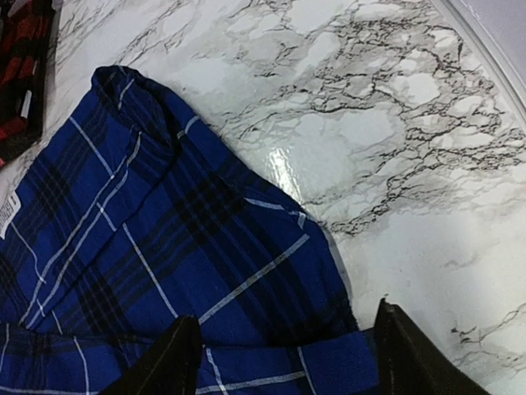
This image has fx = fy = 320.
For the TCP to aim directly at the cloth seen at (16, 117), the required in-plane correction is 259 mm left and 27 mm up.
The axial distance from the jaws to the cloth seen at (16, 117) is 178 mm.
